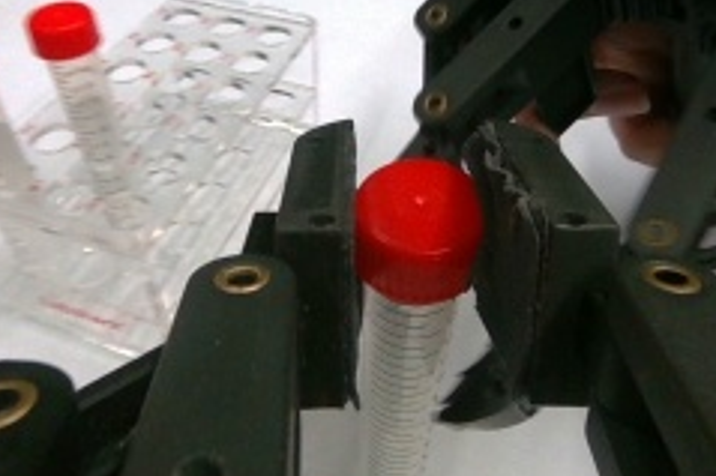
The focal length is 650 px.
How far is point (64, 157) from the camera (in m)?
0.24
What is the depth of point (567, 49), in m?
0.15
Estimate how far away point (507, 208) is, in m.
0.08
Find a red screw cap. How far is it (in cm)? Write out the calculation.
Location: (64, 28)
Edge pixels: (31, 39), (95, 23)
Apparent span = √((95 - 31)² + (39 - 23)²) = 66 px
Real span ≈ 1.9 cm
Distance = focal length × real span / apparent span = 650 × 1.9 / 66 = 18.7 cm
